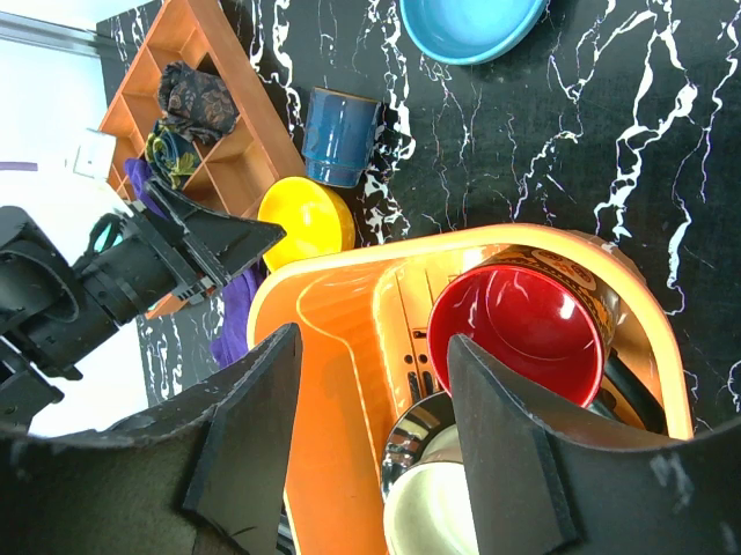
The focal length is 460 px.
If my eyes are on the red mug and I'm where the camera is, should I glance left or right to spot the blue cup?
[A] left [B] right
A
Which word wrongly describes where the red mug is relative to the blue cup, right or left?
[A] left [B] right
A
